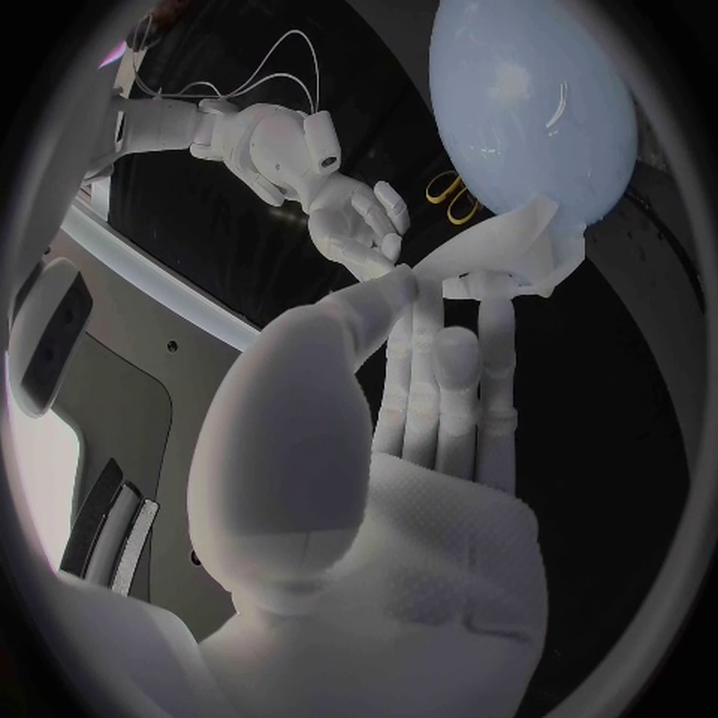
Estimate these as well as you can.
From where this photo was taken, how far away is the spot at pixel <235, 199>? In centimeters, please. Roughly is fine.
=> 89
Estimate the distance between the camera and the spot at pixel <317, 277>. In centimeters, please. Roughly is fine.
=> 142
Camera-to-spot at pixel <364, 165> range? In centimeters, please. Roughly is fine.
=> 88
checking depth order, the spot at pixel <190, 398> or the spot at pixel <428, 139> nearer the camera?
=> spot at pixel <428, 139>
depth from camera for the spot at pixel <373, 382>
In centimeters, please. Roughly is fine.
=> 90
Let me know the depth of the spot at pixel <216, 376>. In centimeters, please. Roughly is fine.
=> 126
